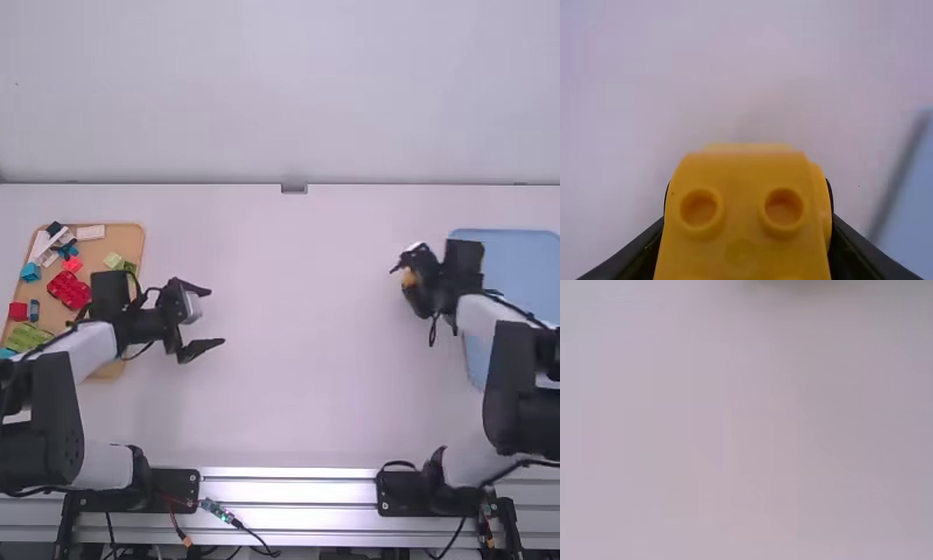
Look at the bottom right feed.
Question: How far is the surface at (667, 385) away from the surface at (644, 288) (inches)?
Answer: 7.2in

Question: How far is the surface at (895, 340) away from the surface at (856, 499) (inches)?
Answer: 6.8in

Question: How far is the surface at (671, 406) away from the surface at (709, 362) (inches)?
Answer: 2.4in

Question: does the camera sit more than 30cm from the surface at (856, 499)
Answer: no

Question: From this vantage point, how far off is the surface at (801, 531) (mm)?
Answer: 232mm

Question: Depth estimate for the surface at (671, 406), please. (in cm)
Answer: 32.1cm

